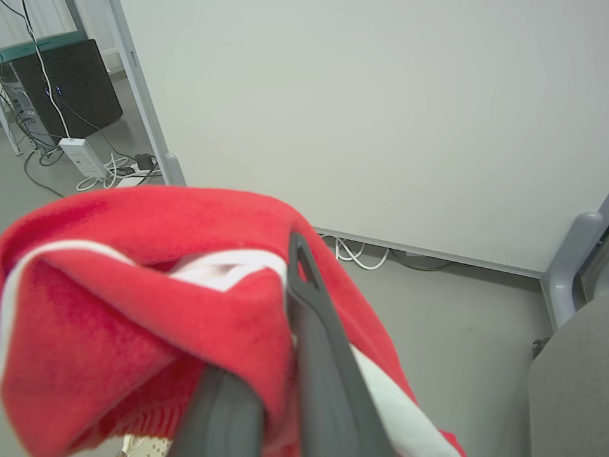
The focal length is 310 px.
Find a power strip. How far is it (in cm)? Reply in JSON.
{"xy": [76, 148], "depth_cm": 114.2}
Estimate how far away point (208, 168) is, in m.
0.856
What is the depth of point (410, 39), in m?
0.488
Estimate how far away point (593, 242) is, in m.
0.555
